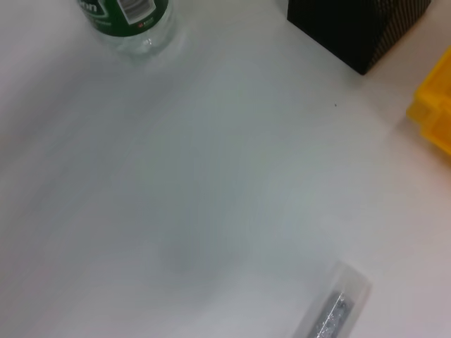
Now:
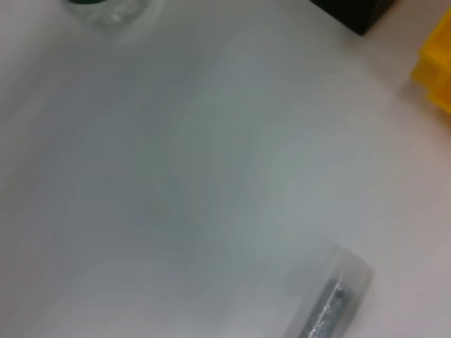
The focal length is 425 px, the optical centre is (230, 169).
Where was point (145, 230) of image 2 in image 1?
[165, 242]
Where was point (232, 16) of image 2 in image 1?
[247, 53]
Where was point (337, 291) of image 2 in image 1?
[339, 302]
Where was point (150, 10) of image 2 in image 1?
[173, 44]
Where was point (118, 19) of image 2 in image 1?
[145, 50]
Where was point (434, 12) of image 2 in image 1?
[426, 57]
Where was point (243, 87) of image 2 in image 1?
[256, 116]
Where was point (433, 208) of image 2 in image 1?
[424, 230]
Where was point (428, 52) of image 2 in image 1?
[423, 95]
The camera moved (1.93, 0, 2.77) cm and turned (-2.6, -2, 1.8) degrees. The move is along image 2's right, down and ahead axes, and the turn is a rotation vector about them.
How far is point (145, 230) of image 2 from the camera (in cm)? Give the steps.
Same point in image 1: (165, 242)
Lens distortion: small
Without the rotation = (165, 242) rotated by (2.6, 2, -1.8) degrees = (182, 224)
Parallax in x = 182 - 145 = 37 px
Pixels from centre = 182 - 230 = -48 px
Depth = (focal length * move right - pixels from centre * move ahead) / parallax = (425 * 1.93 - (-48) * 2.77) / 37 = (820.25 - (-132.96)) / 37 = 953.21 / 37 = 25.8 cm
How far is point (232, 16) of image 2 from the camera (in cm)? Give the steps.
Same point in image 1: (247, 53)
Lens distortion: small
Without the rotation = (247, 53) rotated by (2.6, 2, -1.8) degrees = (258, 31)
Parallax in x = 258 - 232 = 26 px
Pixels from centre = 258 - 230 = 28 px
Depth = (focal length * move right - pixels from centre * move ahead) / parallax = (425 * 1.93 - 28 * 2.77) / 26 = (820.25 - 77.56) / 26 = 742.69 / 26 = 28.6 cm
